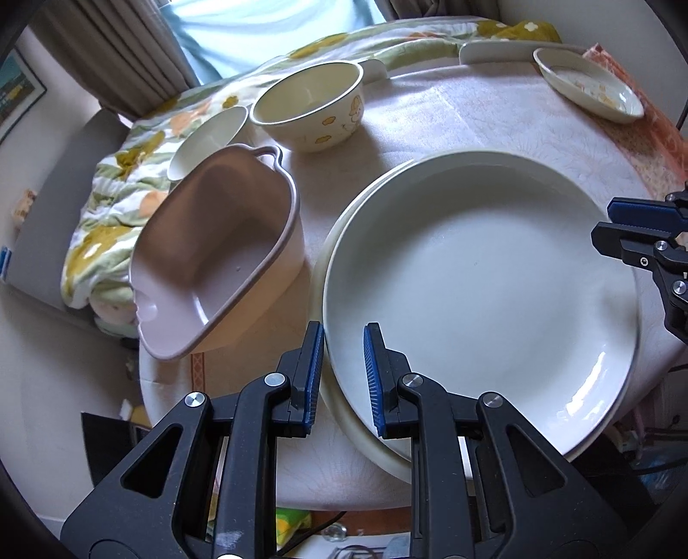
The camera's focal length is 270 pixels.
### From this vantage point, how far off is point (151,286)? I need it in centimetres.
18.0cm

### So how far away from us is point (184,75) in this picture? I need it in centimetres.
91.5cm

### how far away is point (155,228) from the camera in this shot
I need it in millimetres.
192mm

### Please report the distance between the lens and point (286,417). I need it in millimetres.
64mm

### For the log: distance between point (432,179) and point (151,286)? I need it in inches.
8.9in

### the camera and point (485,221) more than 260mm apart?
No

